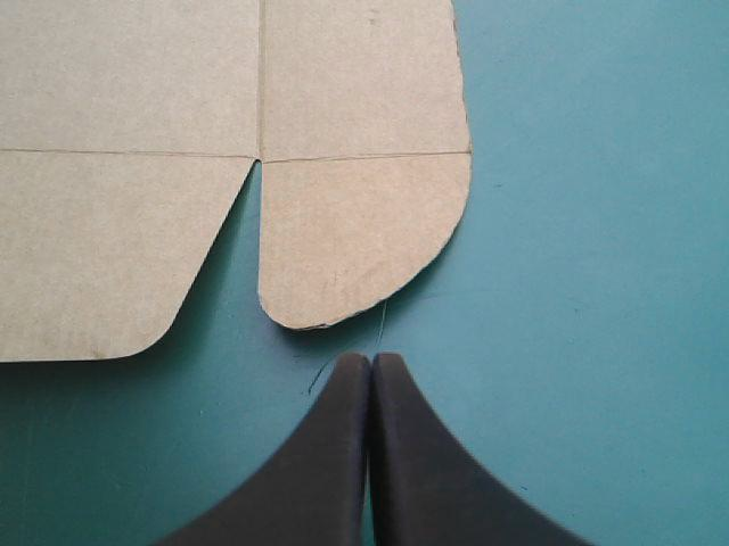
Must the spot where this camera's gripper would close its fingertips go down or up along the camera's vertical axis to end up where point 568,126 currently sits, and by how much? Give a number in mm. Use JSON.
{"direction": "up", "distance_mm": 85}

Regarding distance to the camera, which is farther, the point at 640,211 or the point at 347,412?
the point at 640,211

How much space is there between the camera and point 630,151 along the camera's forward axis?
0.242m

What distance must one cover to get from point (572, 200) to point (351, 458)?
0.606 feet

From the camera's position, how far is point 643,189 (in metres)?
0.235

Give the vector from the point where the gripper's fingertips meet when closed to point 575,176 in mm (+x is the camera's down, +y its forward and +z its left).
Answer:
(-62, 115, -88)

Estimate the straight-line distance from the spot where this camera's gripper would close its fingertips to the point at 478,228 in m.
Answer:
0.124

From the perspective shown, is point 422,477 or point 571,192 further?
point 571,192

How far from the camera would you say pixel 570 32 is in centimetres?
26.7

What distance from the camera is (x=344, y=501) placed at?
68 millimetres

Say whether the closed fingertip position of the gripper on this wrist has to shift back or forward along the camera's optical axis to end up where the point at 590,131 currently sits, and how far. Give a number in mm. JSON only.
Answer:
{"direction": "forward", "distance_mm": 124}

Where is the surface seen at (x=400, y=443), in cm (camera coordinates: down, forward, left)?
(2.9, 8.4, -0.5)

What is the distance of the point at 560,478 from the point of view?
19.5cm

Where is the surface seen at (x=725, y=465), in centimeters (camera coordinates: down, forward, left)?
(7.4, 19.0, -12.1)

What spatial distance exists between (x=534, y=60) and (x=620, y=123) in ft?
0.157

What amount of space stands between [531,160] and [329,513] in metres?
0.204

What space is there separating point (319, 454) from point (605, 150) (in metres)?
0.208

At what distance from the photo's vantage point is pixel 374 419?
3.87 inches

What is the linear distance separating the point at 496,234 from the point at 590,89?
0.085m

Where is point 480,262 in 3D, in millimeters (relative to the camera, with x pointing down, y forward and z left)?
(6, 225, -47)

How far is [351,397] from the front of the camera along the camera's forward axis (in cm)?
9.7

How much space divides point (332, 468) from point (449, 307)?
0.148 metres

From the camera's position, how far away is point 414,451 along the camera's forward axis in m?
0.081

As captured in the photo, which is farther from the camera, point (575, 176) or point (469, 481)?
point (575, 176)

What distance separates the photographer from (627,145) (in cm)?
24.3
